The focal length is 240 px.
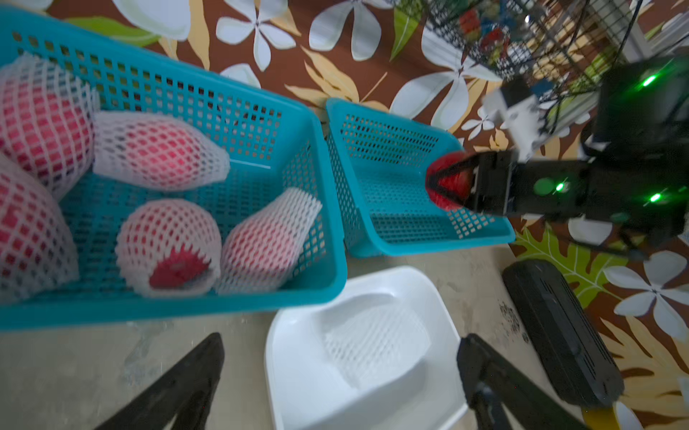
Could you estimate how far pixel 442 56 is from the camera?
0.397 metres

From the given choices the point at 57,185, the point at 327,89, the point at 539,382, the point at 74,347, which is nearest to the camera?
the point at 74,347

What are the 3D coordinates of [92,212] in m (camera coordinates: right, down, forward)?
(-0.262, 0.000, 0.251)

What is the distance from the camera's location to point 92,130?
9.01 inches

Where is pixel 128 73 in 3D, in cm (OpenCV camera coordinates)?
(-22.8, -13.8, 25.7)

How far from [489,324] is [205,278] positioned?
0.492 metres

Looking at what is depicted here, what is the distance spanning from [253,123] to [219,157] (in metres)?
0.068

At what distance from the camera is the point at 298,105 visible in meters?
0.336

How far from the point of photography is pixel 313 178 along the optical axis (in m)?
0.307

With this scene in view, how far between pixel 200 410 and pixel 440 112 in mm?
554

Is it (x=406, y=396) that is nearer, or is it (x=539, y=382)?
(x=406, y=396)

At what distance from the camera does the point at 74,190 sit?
0.831 ft

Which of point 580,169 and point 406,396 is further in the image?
point 406,396

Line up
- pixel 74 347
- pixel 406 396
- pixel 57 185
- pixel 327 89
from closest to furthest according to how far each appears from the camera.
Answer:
pixel 74 347
pixel 57 185
pixel 406 396
pixel 327 89

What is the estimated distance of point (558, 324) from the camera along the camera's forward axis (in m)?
0.454

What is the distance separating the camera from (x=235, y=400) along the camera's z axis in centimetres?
23.3

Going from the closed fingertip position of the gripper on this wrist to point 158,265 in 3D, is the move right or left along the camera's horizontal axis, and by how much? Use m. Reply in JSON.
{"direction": "left", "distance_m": 0.132}

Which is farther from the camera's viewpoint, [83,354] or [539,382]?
[539,382]

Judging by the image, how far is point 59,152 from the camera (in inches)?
8.64

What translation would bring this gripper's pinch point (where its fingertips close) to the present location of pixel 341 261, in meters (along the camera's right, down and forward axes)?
(-0.002, -0.005, 0.146)

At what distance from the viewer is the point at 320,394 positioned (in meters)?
0.269

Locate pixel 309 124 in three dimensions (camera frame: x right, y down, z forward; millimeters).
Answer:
(-47, -115, 338)

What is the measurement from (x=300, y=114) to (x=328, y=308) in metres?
0.253

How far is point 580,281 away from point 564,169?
1.713 feet

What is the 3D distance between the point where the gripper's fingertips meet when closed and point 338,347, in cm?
22.5

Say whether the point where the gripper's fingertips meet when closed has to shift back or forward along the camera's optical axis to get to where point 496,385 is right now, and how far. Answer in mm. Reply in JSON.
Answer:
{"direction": "back", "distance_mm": 20}

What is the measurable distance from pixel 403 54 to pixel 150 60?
33.3 centimetres
